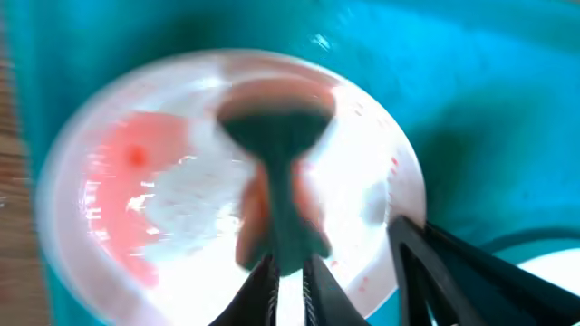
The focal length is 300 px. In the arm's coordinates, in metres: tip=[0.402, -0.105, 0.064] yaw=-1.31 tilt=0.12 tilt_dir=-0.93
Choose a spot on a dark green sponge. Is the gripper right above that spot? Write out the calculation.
Dark green sponge: at (275, 136)
Going straight down, the gripper lands at: (275, 179)
Error right in the image ≈ 0.000 m
Error up in the image ≈ 0.024 m
Image right, in the arm's axes = (cos(yaw), sin(yaw)) = (cos(-1.31), sin(-1.31)) = (0.258, -0.966)
Image up, in the arm's axes = (-sin(yaw), cos(yaw)) = (0.966, 0.258)
Move = error right · image right + error up · image up = 0.000 · (0.258, -0.966) + 0.024 · (0.966, 0.258) = (0.023, 0.006) m
Target = tip + move = (0.402, -0.105) + (0.023, 0.006) = (0.425, -0.099) m
Length of the move = √(0.023² + 0.006²) = 0.024 m
Lined up (within 0.02 m)? 0.024 ≥ 0.02, so no
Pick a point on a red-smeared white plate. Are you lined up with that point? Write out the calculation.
Red-smeared white plate: at (181, 213)
Going straight down, the gripper lands at: (275, 179)
Error right in the image ≈ -0.051 m
Error up in the image ≈ -0.019 m
Image right, in the arm's axes = (cos(yaw), sin(yaw)) = (cos(-1.31), sin(-1.31)) = (0.258, -0.966)
Image up, in the arm's axes = (-sin(yaw), cos(yaw)) = (0.966, 0.258)
Move = error right · image right + error up · image up = -0.051 · (0.258, -0.966) + (-0.019) · (0.966, 0.258) = (-0.032, 0.044) m
Target = tip + move = (0.402, -0.105) + (-0.032, 0.044) = (0.370, -0.061) m
Length of the move = √((-0.032)² + 0.044²) = 0.054 m
Lined up (within 0.02 m)? 0.054 ≥ 0.02, so no
